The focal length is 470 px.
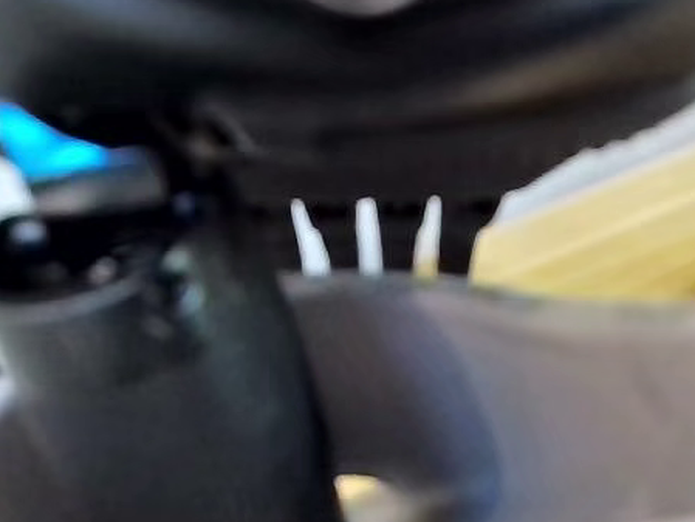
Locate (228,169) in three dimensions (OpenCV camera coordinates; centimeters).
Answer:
(-1.6, -1.2, 6.6)

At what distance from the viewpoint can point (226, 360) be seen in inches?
2.63

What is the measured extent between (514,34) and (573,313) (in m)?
0.05

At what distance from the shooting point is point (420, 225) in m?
0.11

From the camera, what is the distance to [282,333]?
76 mm

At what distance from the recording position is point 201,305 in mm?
63

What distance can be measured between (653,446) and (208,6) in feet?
0.30

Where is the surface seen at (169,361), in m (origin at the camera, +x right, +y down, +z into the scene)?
(-0.023, 0.013, 0.063)

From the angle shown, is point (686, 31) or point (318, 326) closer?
point (686, 31)

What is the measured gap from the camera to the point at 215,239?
65 mm

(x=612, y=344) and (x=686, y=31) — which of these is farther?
(x=612, y=344)

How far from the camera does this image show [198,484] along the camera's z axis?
7.0cm

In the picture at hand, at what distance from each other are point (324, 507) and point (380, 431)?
19 mm

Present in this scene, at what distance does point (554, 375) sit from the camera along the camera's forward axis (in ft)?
0.26

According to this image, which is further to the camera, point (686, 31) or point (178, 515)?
point (178, 515)

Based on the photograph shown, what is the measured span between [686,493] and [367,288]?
0.208 ft

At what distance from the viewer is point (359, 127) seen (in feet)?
0.18

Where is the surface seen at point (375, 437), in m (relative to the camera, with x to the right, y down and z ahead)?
(0.006, 0.037, 0.096)

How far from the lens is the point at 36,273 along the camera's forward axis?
66 mm

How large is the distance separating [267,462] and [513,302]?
0.163 feet

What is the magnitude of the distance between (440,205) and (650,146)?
208 millimetres
